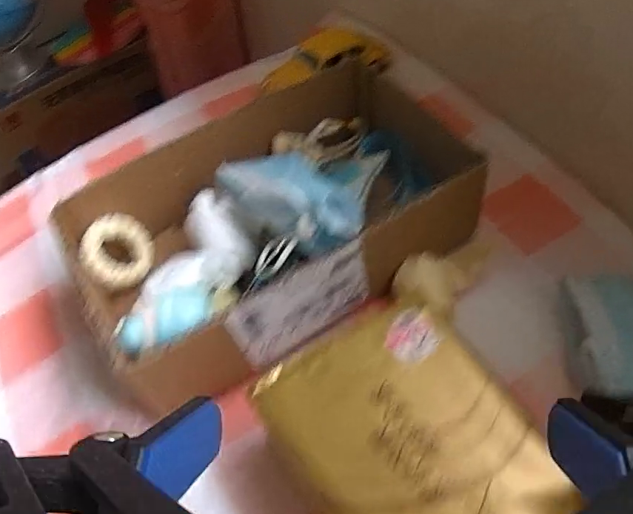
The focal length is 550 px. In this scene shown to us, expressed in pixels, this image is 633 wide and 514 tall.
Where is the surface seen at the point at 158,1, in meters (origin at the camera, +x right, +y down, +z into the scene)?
(-0.256, -0.396, 0.772)

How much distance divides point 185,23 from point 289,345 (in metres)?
0.69

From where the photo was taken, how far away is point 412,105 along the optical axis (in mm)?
342

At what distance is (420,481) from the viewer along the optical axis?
0.20m

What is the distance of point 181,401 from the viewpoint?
28.3 cm

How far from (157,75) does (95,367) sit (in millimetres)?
836

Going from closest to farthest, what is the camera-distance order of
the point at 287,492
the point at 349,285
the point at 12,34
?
1. the point at 287,492
2. the point at 349,285
3. the point at 12,34

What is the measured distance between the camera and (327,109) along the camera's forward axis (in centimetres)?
38.9

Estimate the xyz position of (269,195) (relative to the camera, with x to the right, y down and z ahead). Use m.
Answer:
(-0.025, -0.032, 0.287)

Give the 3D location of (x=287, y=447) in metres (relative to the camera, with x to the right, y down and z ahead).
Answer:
(-0.013, 0.080, 0.224)

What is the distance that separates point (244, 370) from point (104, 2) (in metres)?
1.06

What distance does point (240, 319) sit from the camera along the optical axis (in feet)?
0.87

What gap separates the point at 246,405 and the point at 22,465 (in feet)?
0.71

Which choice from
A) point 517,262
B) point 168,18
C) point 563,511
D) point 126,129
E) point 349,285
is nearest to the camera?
point 563,511

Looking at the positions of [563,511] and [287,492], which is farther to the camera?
[287,492]

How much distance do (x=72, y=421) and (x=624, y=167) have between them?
0.39 metres

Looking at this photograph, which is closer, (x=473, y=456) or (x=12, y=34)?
(x=473, y=456)

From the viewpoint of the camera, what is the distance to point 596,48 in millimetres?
302

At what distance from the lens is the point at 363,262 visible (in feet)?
0.96

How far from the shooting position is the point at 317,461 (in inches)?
8.50

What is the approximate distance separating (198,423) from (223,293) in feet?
0.64

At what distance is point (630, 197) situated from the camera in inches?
13.12

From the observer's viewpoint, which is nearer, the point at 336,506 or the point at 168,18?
the point at 336,506
